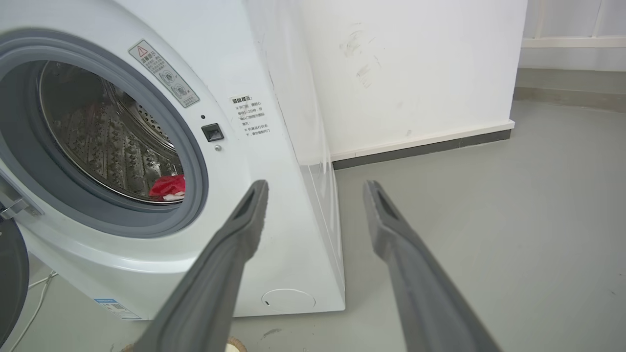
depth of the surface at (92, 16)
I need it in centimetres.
23.4 cm
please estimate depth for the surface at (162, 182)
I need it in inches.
21.5 in
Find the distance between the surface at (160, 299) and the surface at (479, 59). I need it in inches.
43.4 in
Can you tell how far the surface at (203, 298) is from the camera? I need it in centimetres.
6.0 cm
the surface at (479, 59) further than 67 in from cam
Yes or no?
No
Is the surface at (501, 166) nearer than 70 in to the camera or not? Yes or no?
Yes
